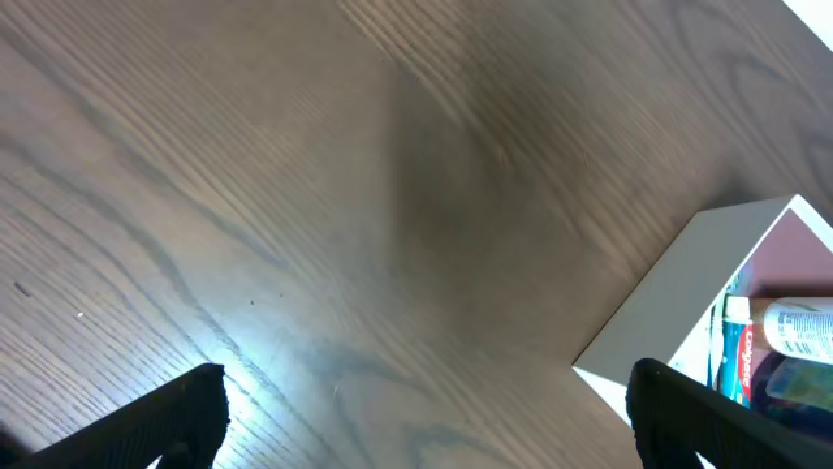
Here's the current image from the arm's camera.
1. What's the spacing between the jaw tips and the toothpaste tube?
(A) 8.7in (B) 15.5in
(B) 15.5in
